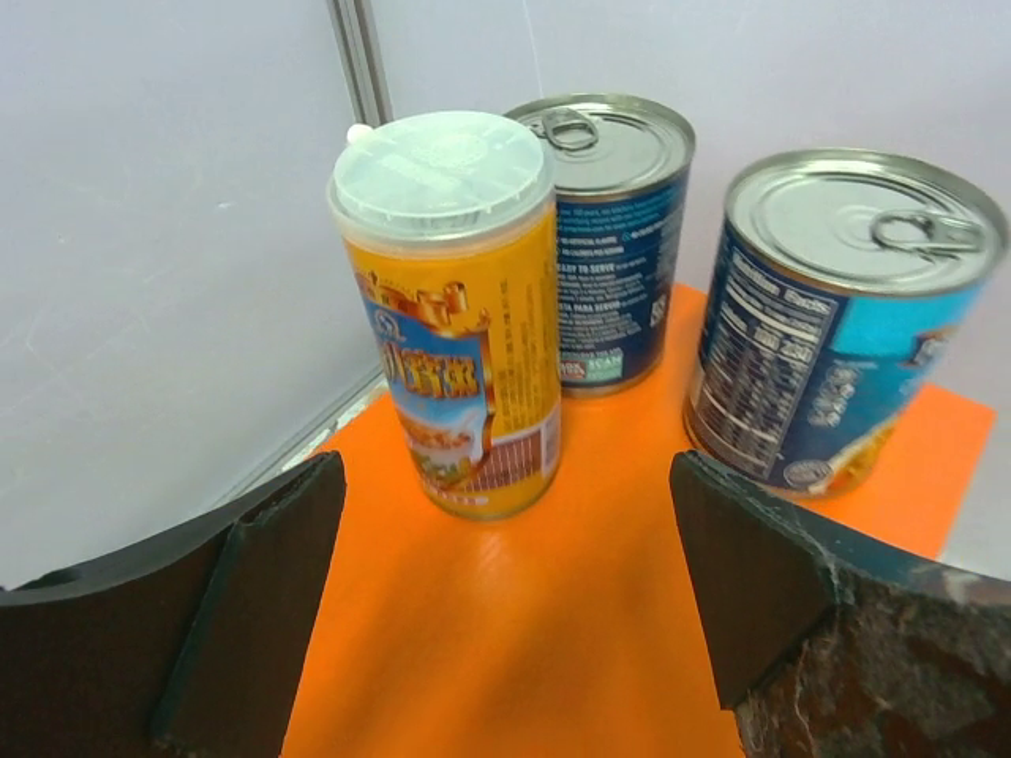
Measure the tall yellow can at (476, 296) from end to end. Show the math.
Physical span ~ 14.6 cm
Opposite edges: (418, 115), (540, 492)
Apparent span = sqrt((540 - 418)**2 + (492 - 115)**2) = 396 px
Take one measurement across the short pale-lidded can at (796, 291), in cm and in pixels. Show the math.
Physical span ~ 7.8 cm
Opposite edges: (720, 243), (926, 373)
Apparent span = sqrt((926 - 720)**2 + (373 - 243)**2) = 244 px
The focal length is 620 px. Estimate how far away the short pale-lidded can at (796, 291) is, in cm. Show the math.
Distance from the camera = focal length * physical span / apparent span = 620 * 7.8 / 244 = 19.8 cm
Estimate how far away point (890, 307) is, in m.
0.174
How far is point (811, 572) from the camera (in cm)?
8.2
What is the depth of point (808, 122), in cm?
41.5
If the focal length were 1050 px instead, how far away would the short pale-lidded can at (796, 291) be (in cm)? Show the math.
Distance from the camera = focal length * physical span / apparent span = 1050 * 7.8 / 244 = 33.6 cm
